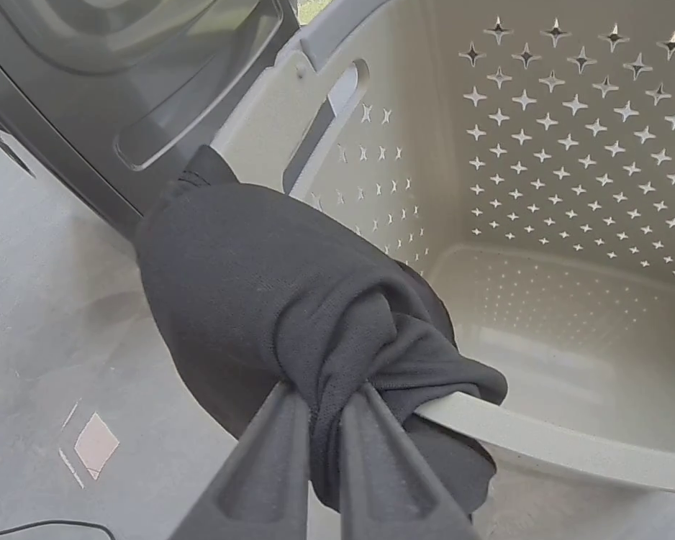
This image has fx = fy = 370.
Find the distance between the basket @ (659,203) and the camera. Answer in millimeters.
Around 275 mm
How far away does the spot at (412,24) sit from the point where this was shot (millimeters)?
Around 222 mm
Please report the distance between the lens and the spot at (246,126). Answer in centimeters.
Around 15.6 cm
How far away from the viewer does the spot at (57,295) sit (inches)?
Around 26.5 in
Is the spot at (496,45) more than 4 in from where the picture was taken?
Yes
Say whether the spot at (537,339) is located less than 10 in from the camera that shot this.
No
